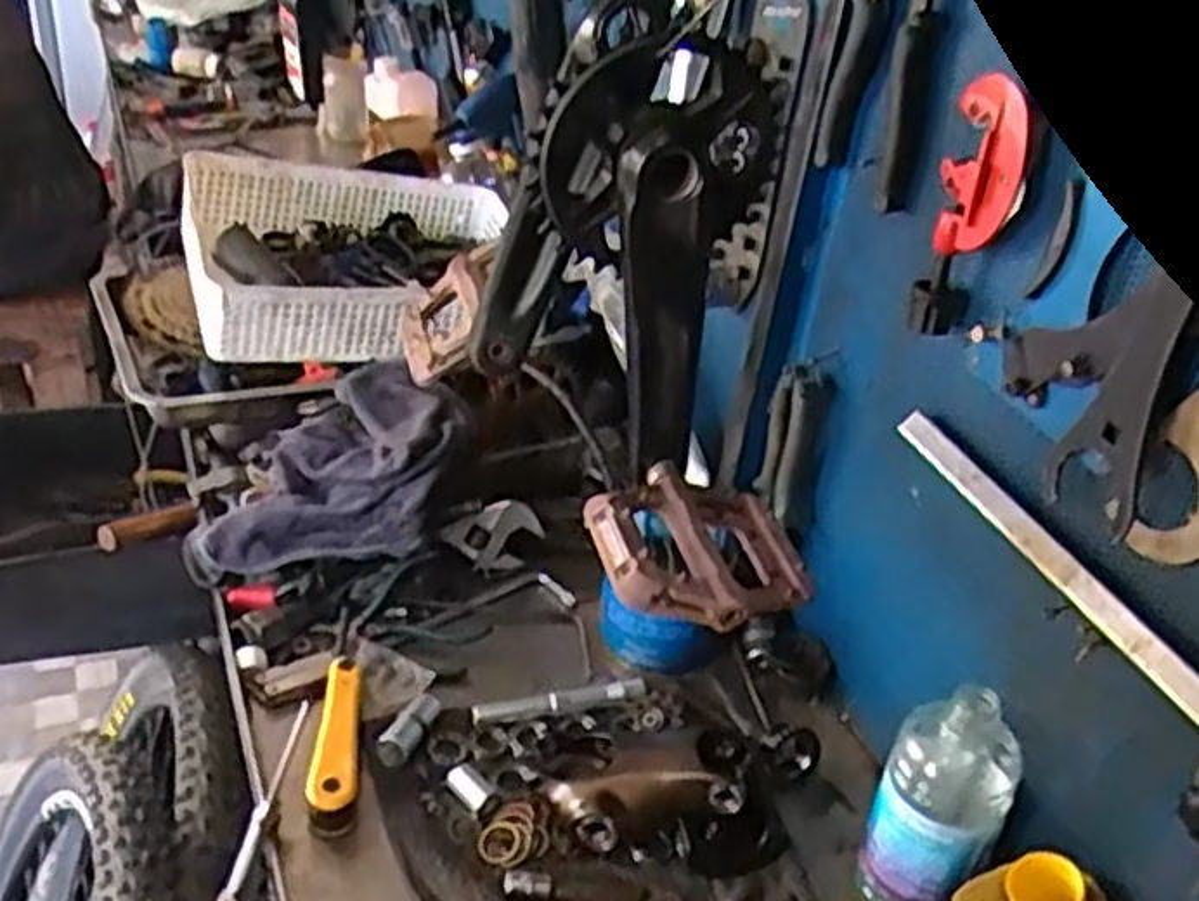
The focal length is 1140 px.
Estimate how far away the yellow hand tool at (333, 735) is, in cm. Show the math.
Opposite edges: (352, 660), (327, 814)
Actual size across the line of sight ≈ 10.7 cm
Size in pixels = √((352 - 327)² + (814 - 660)²) = 156 px
Depth = focal length × actual size / size in pixels = 1140 × 10.7 / 156 = 78.2 cm
